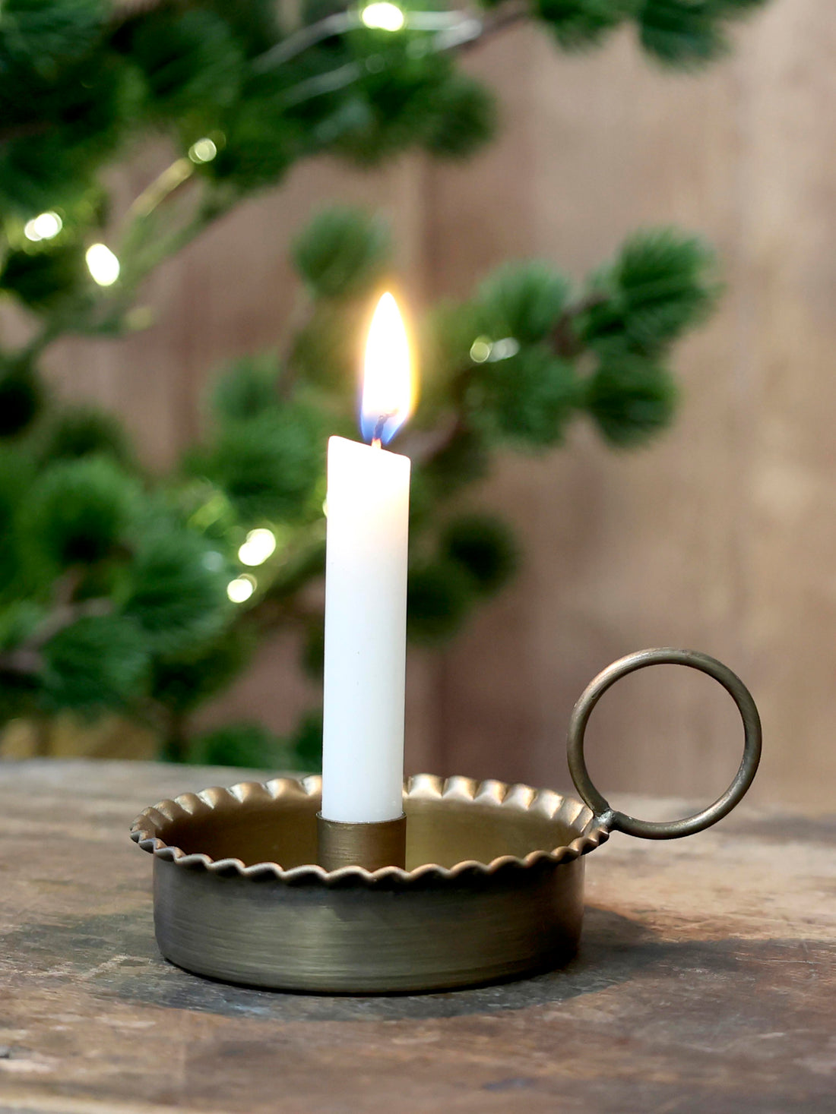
**Question:** For this image, determine the depth of the white taper candle located at <365, 634>. Answer in cm.
**Answer:** I'd say 52.5 cm.

**Question:** What distance separates the brass candlestick holder located at <399, 913> from the camera? Answer in cm.
**Answer:** The depth is 49.4 cm.

**Question:** From the viewpoint of this shot, is the candle flame located at <386, 374> under 100 cm away? (yes/no)
**Answer:** Yes.

**Question:** Please compute the straight-line distance between the brass candlestick holder located at <399, 913> and the spot at pixel <223, 820>. Answer in cm.
**Answer:** ~9.4 cm

**Question:** how far away is the brass handle attachment located at <721, 801> from the camera in this shot
Answer in cm.
**Answer:** Estimated at 52.8 cm.

**Question:** Need depth of the spot at pixel <421, 888> from the camera. Answer in cm.
**Answer:** Roughly 49.3 cm.

